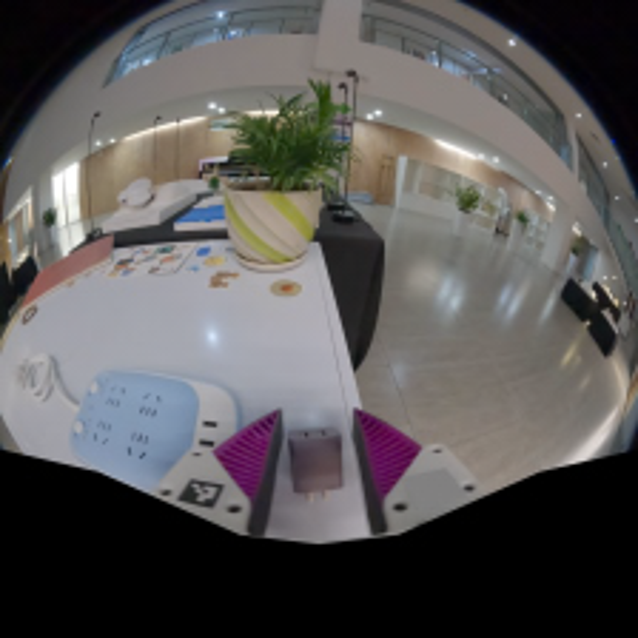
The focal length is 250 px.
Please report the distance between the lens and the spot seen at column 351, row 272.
73.9 cm.
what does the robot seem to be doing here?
handling a small plug adapter
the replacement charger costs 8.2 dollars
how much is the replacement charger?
8.2 dollars
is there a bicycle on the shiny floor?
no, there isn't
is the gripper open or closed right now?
open
